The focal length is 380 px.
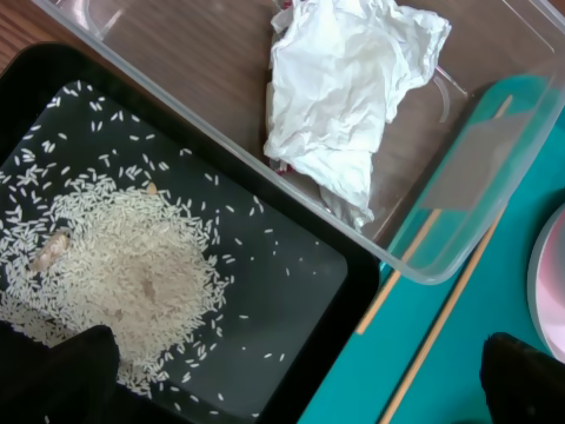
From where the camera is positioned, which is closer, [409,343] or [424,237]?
[424,237]

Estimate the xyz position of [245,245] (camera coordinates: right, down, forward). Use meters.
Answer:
(-0.027, 0.025, 0.286)

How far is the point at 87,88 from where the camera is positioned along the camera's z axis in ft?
0.893

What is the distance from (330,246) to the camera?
11.64 inches

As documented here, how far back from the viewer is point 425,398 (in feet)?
1.010

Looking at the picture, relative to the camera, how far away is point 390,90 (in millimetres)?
267

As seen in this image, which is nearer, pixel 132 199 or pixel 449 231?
pixel 449 231

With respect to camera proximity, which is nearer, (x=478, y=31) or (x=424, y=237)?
(x=424, y=237)

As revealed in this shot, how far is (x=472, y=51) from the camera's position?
28.3cm

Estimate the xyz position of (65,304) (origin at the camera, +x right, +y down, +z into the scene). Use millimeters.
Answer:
(-149, 63, 268)

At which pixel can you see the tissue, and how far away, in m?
(347, 83), 0.244 m

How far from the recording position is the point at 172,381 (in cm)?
28.0

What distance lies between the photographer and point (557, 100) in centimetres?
21.9

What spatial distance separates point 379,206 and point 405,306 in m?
0.084

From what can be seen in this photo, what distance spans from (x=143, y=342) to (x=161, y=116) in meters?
0.160

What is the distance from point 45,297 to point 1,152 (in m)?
0.100

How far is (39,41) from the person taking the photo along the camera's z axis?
10.75 inches

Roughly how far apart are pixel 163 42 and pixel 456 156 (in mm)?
236
